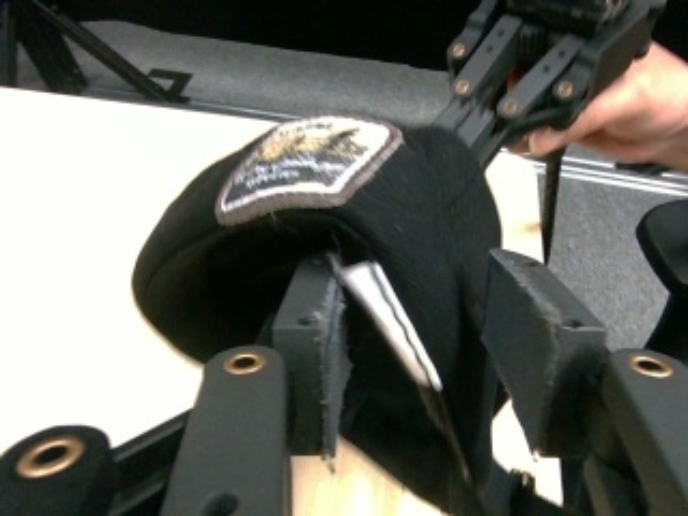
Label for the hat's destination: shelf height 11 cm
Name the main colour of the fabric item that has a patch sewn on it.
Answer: Black
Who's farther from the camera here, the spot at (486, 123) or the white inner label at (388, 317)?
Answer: The spot at (486, 123).
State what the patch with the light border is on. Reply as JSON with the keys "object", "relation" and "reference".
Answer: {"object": "patch", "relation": "on", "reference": "black hat"}
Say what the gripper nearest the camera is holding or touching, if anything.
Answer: A black hat
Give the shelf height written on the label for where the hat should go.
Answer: 11 cm
